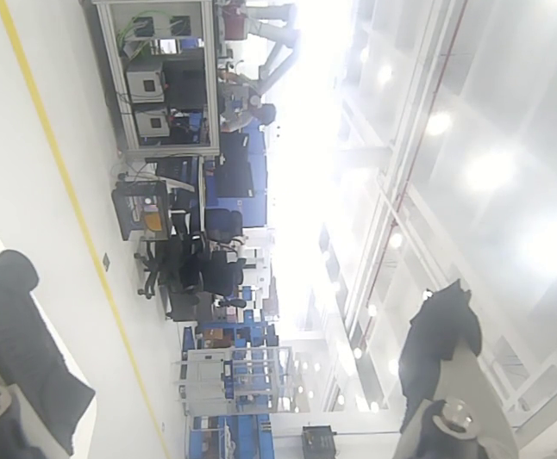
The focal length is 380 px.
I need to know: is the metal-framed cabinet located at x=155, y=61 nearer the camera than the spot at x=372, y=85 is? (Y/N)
Y
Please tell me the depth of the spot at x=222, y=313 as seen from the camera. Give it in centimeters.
617.4
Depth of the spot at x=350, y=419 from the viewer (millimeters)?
6377
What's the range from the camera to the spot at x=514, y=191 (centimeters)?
413.4
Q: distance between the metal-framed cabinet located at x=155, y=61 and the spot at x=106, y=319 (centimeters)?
196.4
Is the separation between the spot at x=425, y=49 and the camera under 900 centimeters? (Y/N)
Y
